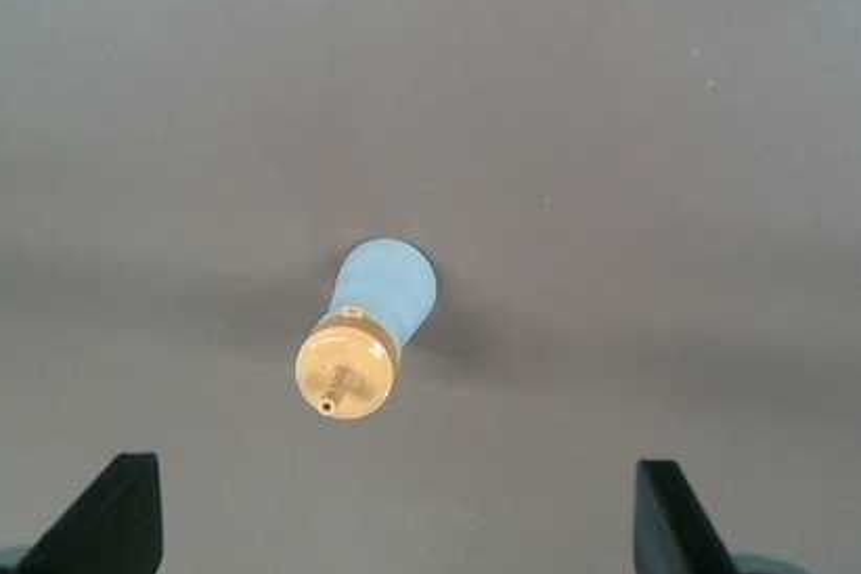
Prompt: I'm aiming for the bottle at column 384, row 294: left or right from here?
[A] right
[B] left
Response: B

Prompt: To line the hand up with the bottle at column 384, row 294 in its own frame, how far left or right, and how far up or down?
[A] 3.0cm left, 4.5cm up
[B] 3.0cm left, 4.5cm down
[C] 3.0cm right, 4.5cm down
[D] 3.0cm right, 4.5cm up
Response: B

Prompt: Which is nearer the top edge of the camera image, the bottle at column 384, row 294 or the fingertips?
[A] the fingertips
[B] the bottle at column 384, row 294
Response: B

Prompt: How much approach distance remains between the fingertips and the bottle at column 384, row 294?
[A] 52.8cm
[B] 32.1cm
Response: B

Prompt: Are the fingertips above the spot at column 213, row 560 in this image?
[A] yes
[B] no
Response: A

